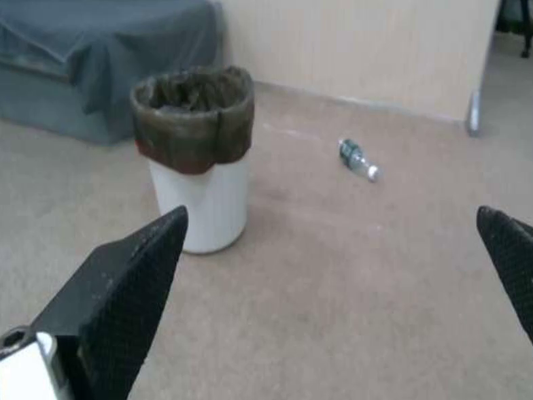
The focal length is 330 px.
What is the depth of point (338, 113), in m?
1.442
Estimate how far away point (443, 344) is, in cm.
58.8
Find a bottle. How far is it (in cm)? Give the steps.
Pixel: (352, 156)
Edges: (338, 142), (376, 179)
Size in the image = √((376 − 338)² + (179 − 142)²) = 53 px
Physical size ≈ 16.3 cm
Distance from the camera = focal length × physical size / size in the image = 330 × 16.3 / 53 = 101.5 cm
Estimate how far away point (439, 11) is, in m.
1.363
